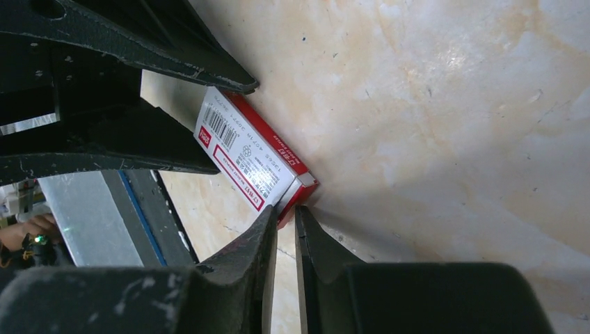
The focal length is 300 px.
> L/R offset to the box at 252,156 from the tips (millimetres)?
Left 17 millimetres
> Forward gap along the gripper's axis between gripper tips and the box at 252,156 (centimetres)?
2.0 centimetres
